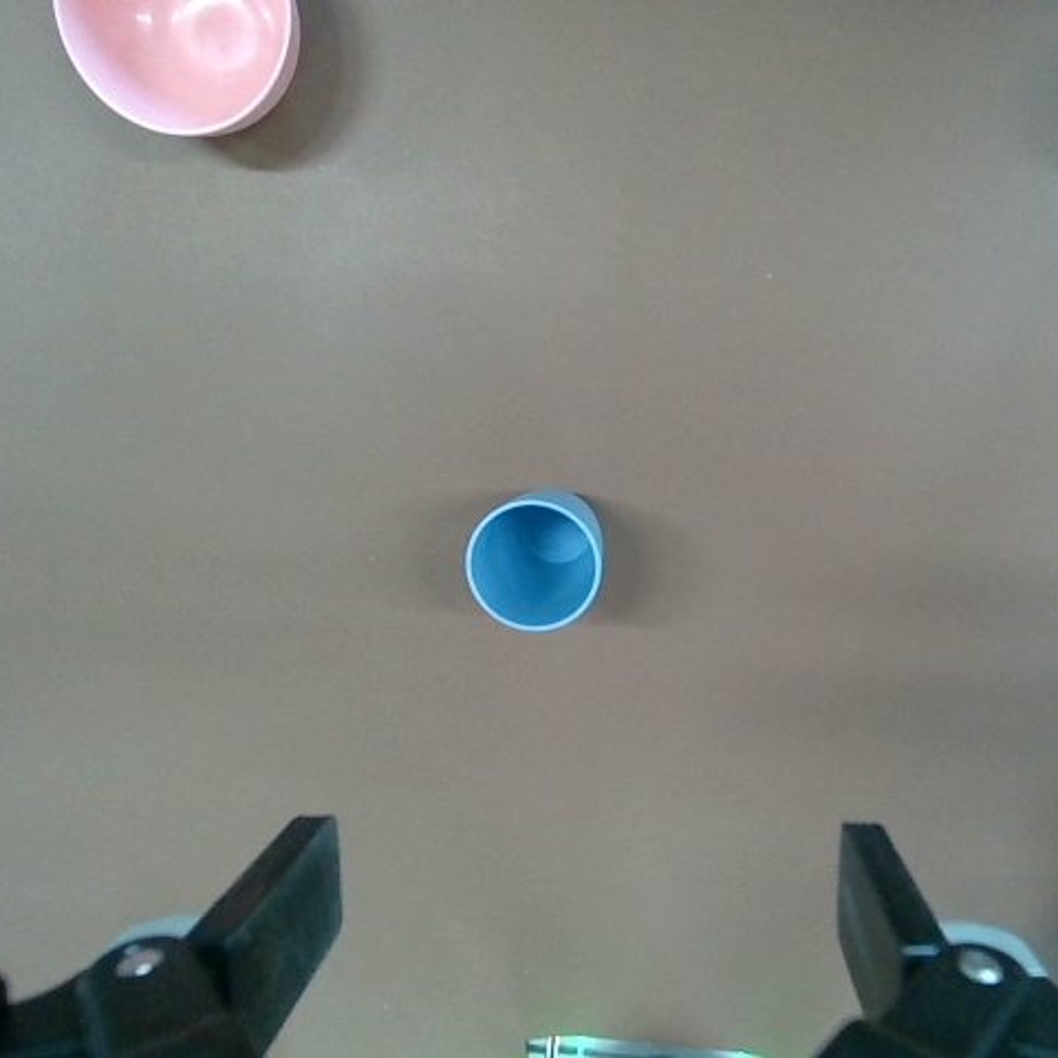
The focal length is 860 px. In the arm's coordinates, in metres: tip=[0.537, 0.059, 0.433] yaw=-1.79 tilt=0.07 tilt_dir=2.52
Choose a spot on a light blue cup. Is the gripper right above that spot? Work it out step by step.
Light blue cup: at (538, 549)
Going straight down, the gripper lands at: (649, 502)
Gap right in the image ≈ -0.079 m
Gap up in the image ≈ -0.033 m
Image right, in the arm's axes = (cos(yaw), sin(yaw)) = (cos(-1.79), sin(-1.79)) = (-0.217, -0.976)
Image up, in the arm's axes = (-sin(yaw), cos(yaw)) = (0.976, -0.217)
Move = gap right × image right + gap up × image up = -0.079 × (-0.217, -0.976) + (-0.033) × (0.976, -0.217) = (-0.015, 0.084) m
New position = tip + move = (0.537, 0.059) + (-0.015, 0.084) = (0.522, 0.143) m
Length of the move = √((-0.015)² + 0.084²) = 0.085 m
Lined up (within 0.02 m)? 0.085 ≥ 0.02, so no
